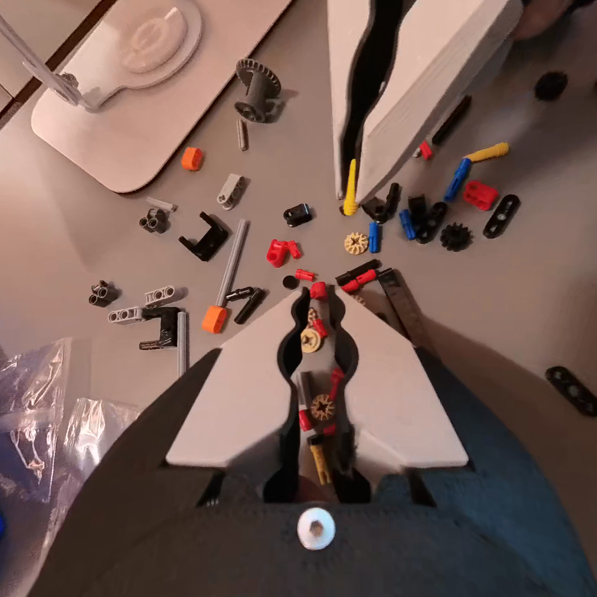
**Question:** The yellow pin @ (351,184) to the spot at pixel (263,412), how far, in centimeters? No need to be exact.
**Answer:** 9 centimetres

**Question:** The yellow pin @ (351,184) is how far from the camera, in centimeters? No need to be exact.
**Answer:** 12 centimetres

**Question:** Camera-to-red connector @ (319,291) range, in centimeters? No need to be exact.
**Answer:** 16 centimetres

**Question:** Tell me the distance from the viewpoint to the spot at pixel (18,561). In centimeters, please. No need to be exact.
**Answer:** 17 centimetres

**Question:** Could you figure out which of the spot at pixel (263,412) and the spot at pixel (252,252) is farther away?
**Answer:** The spot at pixel (252,252)

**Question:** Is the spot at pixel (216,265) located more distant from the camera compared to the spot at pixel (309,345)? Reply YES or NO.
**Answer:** YES

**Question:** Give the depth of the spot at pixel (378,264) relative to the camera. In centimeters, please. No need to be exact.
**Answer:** 16 centimetres

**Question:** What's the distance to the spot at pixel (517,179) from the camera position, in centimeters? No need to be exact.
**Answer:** 15 centimetres

